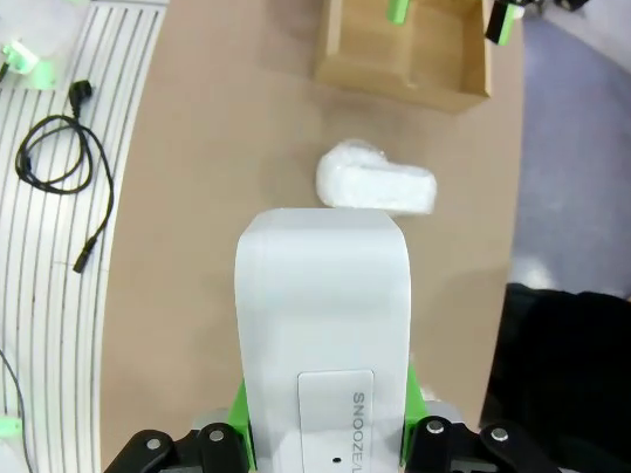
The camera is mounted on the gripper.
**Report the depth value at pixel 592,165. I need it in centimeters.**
188.7 cm

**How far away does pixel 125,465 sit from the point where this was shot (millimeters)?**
100 mm

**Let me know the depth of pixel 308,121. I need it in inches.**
23.0 in

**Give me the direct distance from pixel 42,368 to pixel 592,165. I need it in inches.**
93.8 in

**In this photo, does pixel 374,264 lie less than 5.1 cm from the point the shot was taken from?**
No

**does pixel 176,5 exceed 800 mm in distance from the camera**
No

